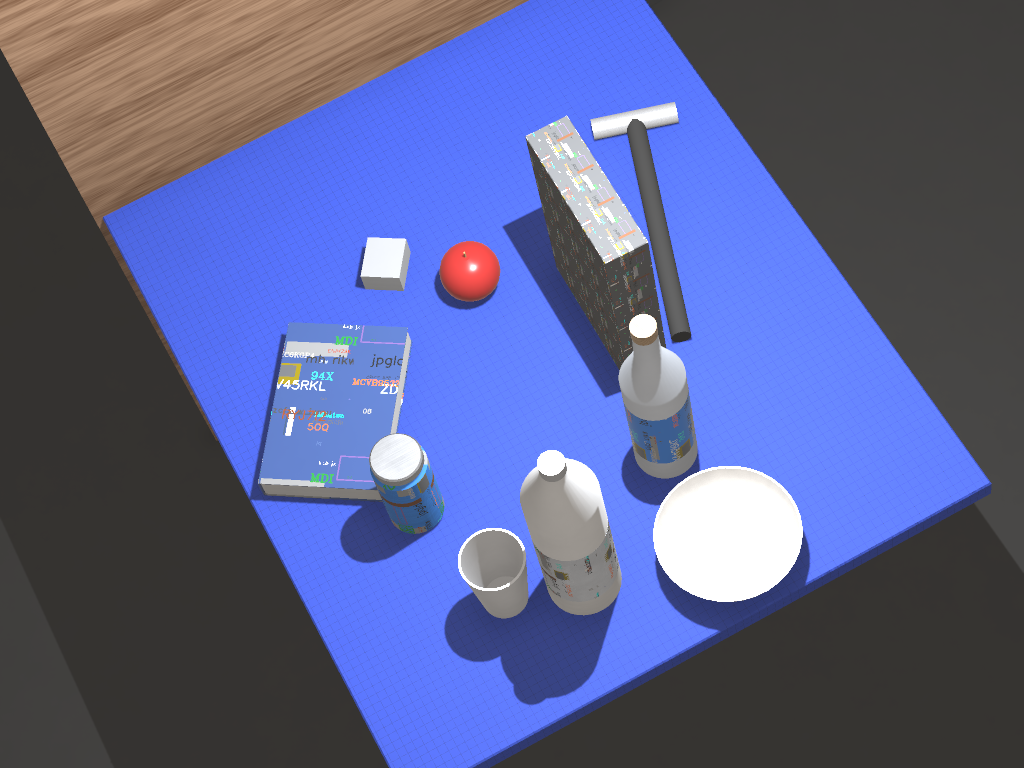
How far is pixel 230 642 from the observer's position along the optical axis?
11.548 feet

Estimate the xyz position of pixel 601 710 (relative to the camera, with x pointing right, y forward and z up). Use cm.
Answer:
(12.7, 338.9, -46.3)

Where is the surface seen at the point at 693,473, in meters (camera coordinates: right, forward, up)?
(0.215, 2.831, -0.106)

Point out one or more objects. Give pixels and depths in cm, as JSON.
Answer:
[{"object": "hammer", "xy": [652, 202], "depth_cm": 298.7}, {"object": "bottle", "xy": [657, 403], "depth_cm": 266.9}]

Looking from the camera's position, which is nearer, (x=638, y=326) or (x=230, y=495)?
(x=638, y=326)

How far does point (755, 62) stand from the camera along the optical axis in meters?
3.876

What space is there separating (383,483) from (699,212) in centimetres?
57.1

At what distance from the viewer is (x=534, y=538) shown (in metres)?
2.618

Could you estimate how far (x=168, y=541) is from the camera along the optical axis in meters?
3.613

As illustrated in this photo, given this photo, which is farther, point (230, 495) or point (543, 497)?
point (230, 495)

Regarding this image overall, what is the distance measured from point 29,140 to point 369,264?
1.221m

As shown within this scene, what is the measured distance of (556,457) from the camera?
99.08 inches

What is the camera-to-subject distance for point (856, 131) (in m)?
3.787

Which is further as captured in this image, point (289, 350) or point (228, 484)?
point (228, 484)

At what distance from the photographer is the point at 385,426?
2.881 m

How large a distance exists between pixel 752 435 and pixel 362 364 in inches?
19.05

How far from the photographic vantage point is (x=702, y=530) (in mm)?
2790

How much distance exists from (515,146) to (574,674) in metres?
0.734
